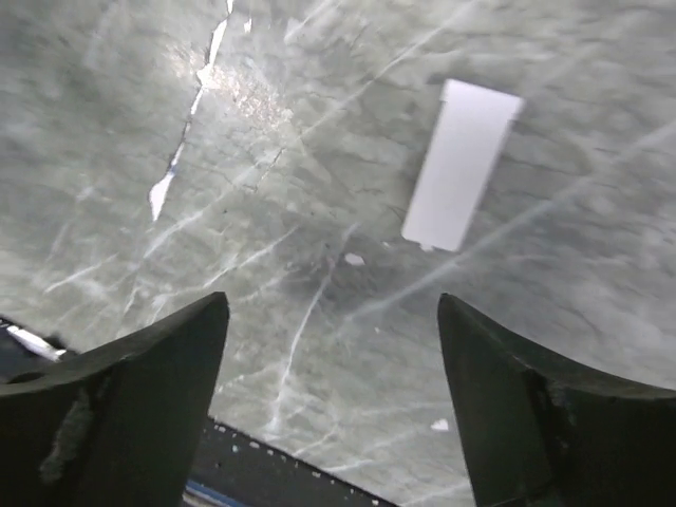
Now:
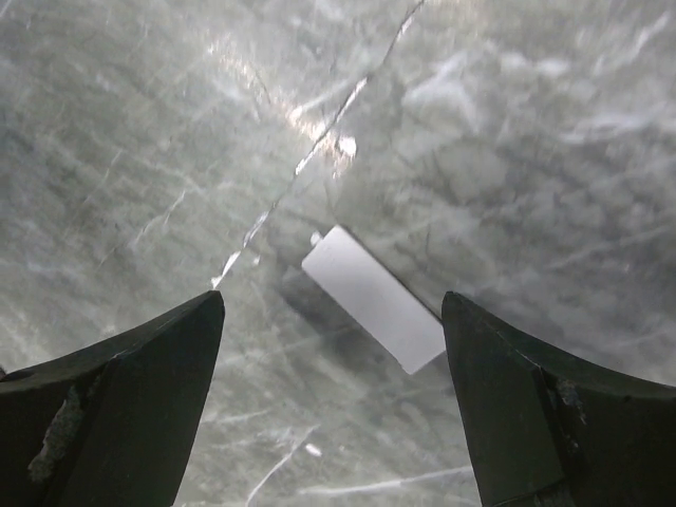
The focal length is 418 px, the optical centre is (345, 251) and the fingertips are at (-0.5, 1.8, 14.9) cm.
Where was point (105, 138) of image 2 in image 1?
out of view
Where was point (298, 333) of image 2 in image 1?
[315, 110]
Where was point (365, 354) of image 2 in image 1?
[396, 111]
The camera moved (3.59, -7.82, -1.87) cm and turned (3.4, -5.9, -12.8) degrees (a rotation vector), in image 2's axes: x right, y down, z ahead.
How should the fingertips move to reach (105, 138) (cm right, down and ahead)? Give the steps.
Same point in image 1: out of view, so can't triangulate
Estimated depth: about 17.5 cm
Right of the camera: about -10.2 cm
Down from the camera: about -4.8 cm
Offset = (right, down, depth) - fingertips = (-10.2, -4.8, 17.5) - (-0.5, 1.8, 14.9) = (-9.7, -6.6, 2.6) cm
Between the fingers? no
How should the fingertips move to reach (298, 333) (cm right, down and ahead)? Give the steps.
Same point in image 1: (315, 110)
Lens distortion: small
Corrected for the turn = (315, 110) rotated by (-3.4, 5.9, 12.8) degrees = (387, 138)
Shift in y = 138 - 333 = -195 px
Pixels from centre = 138 - 251 = -113 px
Depth = (focal length * move down - pixels from centre * move ahead) / shift = (418 * (-7.82) - (-113) * (-1.87)) / (-195) = (-3268.76 - 211.31) / (-195) = -3480.07 / (-195) = 17.8 cm
Right of the camera = (x - centre x) * depth / focal length = (298 - 345) * 17.8 / 418 = -2.0 cm
Down from the camera = (y - centre y) * depth / focal length = (333 - 251) * 17.8 / 418 = 3.5 cm
Offset = (right, down, depth) - fingertips = (-2.0, 3.5, 17.8) - (-0.5, 1.8, 14.9) = (-1.5, 1.7, 2.9) cm
Between the fingers? no
